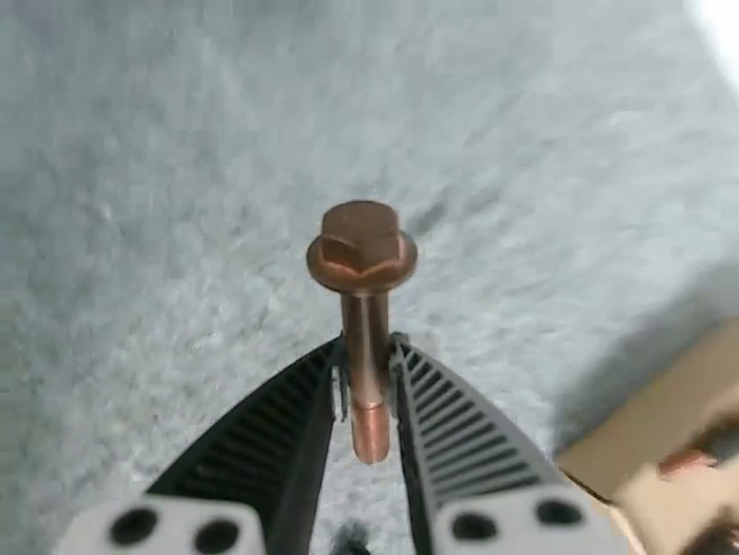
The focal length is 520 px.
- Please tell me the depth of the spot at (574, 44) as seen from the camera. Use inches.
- about 11.3 in
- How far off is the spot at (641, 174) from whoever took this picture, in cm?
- about 30.4 cm
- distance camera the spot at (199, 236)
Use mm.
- about 252 mm
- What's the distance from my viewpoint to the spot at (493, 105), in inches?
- about 11.0 in
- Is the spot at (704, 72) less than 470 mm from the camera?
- yes
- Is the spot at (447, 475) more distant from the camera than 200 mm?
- no
